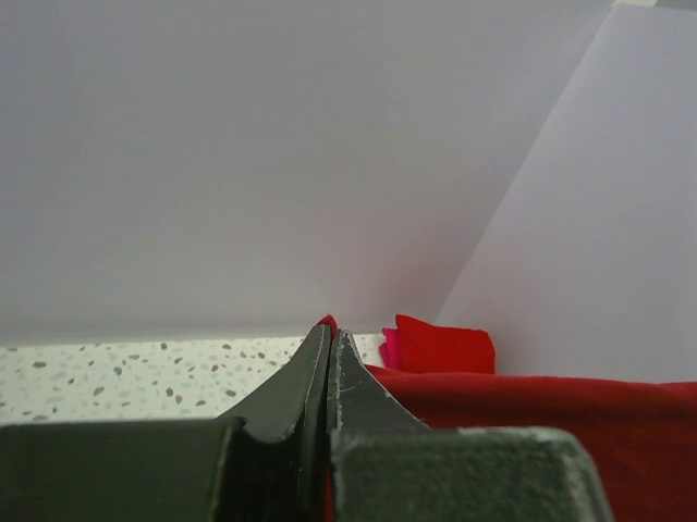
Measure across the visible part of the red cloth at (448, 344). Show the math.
Actual size ≈ 22.5 cm
Edge pixels: (398, 344), (492, 345)
Apparent size = sqrt((492 - 398)^2 + (345 - 344)^2) = 94 px
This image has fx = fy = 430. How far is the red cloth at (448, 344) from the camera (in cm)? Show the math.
Depth = focal length * actual size / apparent size = 430 * 22.5 / 94 = 102.9 cm
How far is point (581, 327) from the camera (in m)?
0.93
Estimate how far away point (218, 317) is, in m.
0.95
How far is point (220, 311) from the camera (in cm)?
94.2
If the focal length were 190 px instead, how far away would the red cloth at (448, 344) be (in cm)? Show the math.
Depth = focal length * actual size / apparent size = 190 * 22.5 / 94 = 45.5 cm
